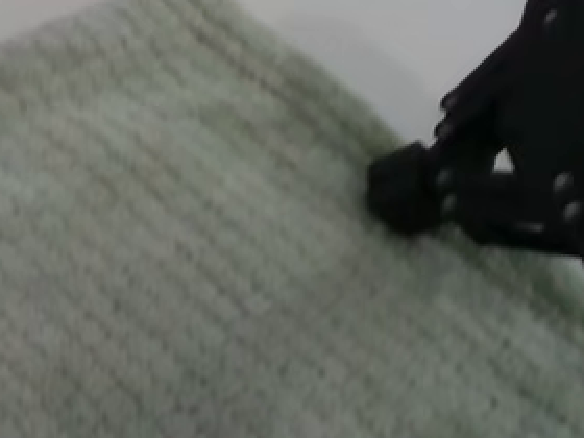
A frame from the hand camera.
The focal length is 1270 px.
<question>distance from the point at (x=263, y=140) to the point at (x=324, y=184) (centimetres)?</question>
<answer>Close to 2cm.</answer>
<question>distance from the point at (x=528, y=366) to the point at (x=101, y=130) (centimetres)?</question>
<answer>Close to 13cm.</answer>
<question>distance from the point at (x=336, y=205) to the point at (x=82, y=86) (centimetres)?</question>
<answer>Close to 8cm.</answer>
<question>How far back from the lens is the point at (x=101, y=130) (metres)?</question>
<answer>Roughly 0.36m.</answer>
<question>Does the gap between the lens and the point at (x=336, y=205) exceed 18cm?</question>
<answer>Yes</answer>
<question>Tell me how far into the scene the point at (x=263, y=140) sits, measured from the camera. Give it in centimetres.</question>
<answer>Roughly 38cm.</answer>
